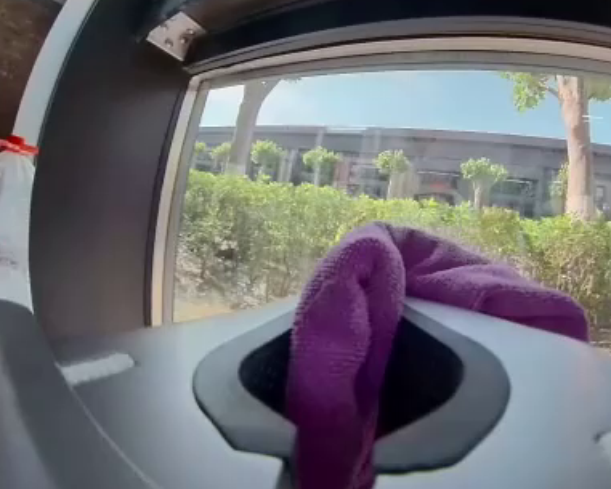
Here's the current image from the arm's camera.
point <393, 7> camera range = 9.0 cm.
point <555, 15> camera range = 4.2 cm.
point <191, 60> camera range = 19.5 cm.
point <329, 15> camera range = 11.3 cm.
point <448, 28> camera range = 8.1 cm.
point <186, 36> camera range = 17.9 cm.
